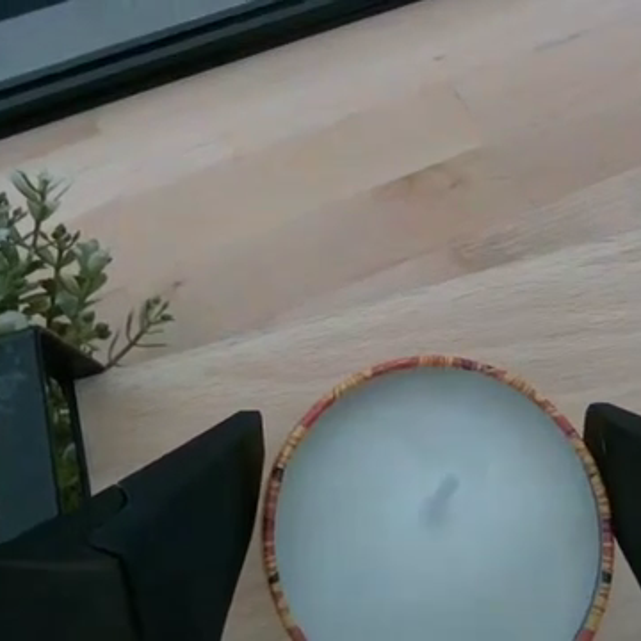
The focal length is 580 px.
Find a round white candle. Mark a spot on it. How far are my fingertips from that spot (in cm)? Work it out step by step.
Where the fingertips would meet: pixel (419, 427), depth ≈ 11.0 cm
Round white candle: pixel (438, 513), depth ≈ 10.0 cm
Forward = object depth - fingertip depth = 10.0 - 11.0 = -1.0 cm
Right of the fingertips ≈ 0.3 cm
Down from the fingertips ≈ 1.3 cm
Straight-line distance = √(forward² + right² + down²) = √((-1.0)² + 0.3² + 1.3²) = 1.7 cm
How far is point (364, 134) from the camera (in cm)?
33.3
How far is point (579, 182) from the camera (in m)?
0.327
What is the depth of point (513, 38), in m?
0.358
